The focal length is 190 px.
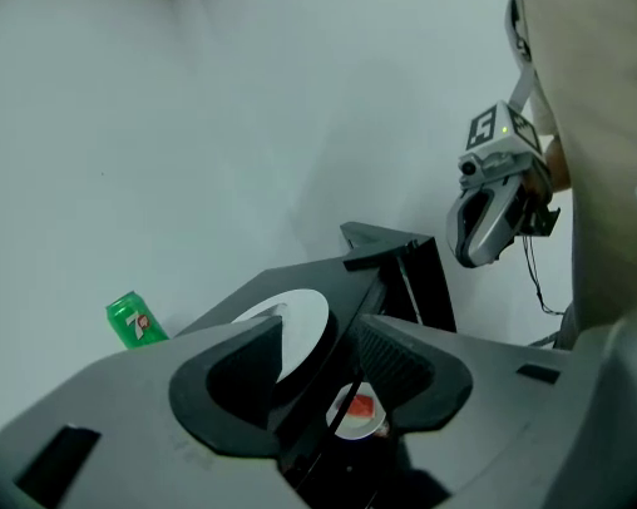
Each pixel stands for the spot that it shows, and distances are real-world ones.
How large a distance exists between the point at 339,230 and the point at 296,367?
52.9cm

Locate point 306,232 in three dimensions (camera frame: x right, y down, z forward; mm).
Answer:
(-42, -76, 658)

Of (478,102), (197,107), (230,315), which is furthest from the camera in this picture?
(197,107)

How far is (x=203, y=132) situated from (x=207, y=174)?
0.552ft

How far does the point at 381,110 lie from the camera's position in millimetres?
445

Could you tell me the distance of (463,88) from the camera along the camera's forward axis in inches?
13.54

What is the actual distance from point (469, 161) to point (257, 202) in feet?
2.02

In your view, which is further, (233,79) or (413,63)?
(233,79)

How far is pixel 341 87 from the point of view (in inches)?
17.36

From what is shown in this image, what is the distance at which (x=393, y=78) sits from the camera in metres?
0.39

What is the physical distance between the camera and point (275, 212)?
0.64m

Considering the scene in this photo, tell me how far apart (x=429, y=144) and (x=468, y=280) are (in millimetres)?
463

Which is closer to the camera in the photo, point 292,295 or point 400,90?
point 292,295

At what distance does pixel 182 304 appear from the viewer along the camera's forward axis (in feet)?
1.27

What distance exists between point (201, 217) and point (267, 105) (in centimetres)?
42.8

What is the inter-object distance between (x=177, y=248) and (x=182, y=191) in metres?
0.16

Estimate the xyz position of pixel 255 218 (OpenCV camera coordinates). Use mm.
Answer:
(-217, -119, 620)

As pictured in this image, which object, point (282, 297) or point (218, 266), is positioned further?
point (218, 266)

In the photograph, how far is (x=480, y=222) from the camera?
14.2 cm

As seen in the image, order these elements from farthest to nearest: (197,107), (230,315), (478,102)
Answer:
(197,107)
(478,102)
(230,315)

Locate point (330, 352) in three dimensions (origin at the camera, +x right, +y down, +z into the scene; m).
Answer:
(0.008, 0.071, 0.131)

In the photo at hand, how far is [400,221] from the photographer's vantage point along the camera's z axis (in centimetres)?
56.4

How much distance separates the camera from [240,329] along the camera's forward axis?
0.08 meters
